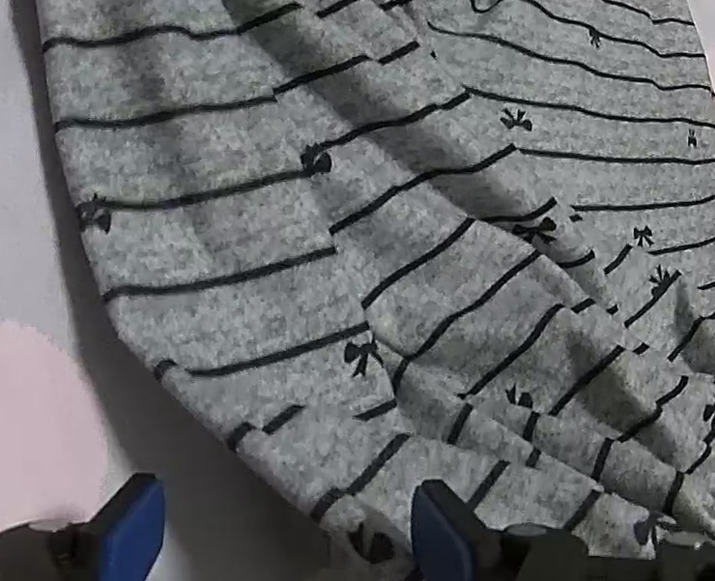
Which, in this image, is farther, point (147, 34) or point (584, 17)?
point (584, 17)

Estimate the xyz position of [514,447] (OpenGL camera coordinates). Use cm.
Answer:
(5.0, -4.9, -22.3)

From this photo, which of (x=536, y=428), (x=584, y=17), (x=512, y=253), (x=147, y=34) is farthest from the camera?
(x=584, y=17)

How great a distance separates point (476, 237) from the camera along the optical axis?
269 millimetres

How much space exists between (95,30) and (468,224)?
149mm

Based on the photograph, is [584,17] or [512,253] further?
[584,17]

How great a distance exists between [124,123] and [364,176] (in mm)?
89

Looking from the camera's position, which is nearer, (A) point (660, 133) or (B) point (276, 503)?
(B) point (276, 503)

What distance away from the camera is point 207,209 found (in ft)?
0.703

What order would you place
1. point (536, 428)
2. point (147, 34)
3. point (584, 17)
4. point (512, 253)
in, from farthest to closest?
point (584, 17) → point (512, 253) → point (536, 428) → point (147, 34)

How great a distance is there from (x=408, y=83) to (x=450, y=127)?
23 mm

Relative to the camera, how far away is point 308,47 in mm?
244

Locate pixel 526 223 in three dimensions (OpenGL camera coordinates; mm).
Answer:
(66, 26, -280)

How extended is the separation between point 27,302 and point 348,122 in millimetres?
128

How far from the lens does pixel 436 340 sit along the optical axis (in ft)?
0.834

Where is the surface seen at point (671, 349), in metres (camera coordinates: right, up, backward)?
(0.140, -0.025, -0.301)

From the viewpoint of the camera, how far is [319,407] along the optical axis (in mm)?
210

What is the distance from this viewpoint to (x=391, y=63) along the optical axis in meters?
0.266

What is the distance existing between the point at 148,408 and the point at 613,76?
12.46 inches

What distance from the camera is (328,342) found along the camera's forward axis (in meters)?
0.229

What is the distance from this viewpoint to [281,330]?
221 mm

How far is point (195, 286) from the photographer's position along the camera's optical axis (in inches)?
8.16

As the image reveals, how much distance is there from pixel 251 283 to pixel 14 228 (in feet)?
0.240
